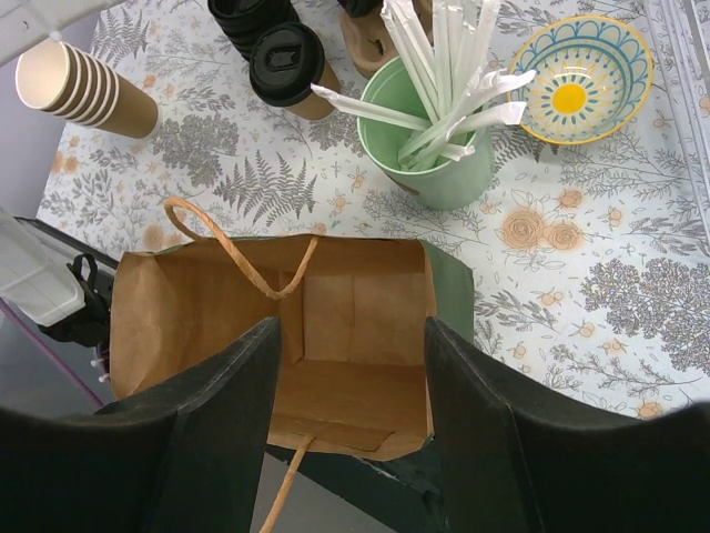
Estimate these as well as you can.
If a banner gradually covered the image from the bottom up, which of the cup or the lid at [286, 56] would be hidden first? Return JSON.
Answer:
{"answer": "the cup"}
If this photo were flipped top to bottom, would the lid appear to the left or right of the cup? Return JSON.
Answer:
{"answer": "left"}
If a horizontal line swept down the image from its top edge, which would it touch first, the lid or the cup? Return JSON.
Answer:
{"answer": "the lid"}
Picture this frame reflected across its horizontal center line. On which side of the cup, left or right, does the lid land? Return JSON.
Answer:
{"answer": "left"}
